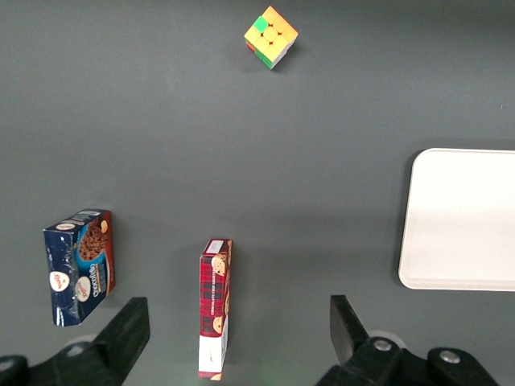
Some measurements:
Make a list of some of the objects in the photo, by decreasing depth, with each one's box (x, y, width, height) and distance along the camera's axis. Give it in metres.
white tray: [399, 149, 116, 142], 0.576 m
red plaid cookie box: [199, 239, 33, 141], 0.495 m
rubik's cube: [245, 6, 54, 63], 0.457 m

